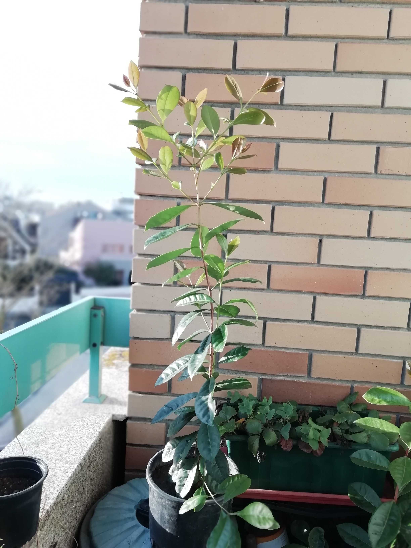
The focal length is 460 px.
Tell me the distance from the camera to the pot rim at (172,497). 90.7 centimetres.
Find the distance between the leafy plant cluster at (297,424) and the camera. 108.6 centimetres.
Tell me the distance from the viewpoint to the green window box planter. 104.1 centimetres.
